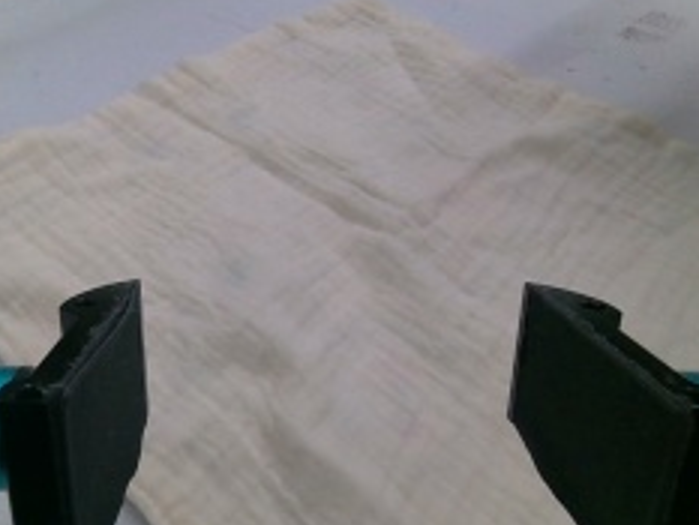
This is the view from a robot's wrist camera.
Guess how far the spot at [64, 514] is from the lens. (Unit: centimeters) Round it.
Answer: I'd estimate 7 centimeters.
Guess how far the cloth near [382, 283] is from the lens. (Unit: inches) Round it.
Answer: It's about 10 inches away.
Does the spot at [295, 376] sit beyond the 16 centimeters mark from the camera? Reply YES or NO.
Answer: YES
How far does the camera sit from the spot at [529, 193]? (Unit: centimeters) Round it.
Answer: Looks like 30 centimeters.
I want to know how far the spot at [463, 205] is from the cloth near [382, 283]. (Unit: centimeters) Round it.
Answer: Straight line: 6 centimeters.
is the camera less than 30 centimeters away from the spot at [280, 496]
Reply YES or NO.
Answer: YES
